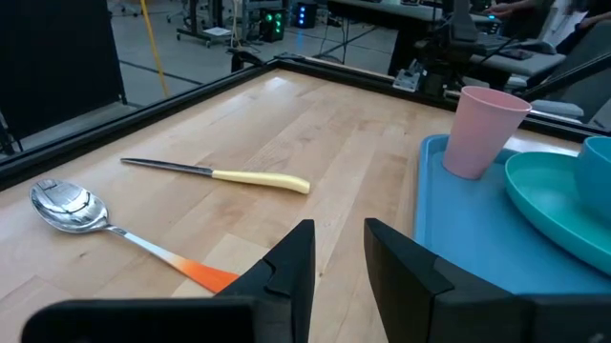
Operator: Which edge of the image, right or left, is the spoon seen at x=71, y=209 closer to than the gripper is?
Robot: Left
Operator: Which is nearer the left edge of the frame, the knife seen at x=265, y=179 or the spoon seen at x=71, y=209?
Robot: The spoon
